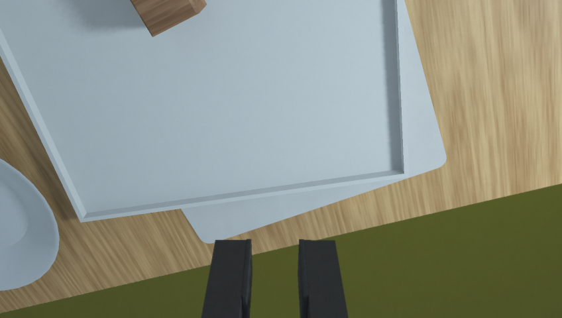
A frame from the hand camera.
- farther target (the surface at (291,223), the surface at (300,89)): the surface at (291,223)
- the tray seen at (210,99) z-depth: 0.341m
- the surface at (46,222) observed depth: 0.384m
- 3D dist the surface at (291,223) to the tray seen at (210,99): 0.138m
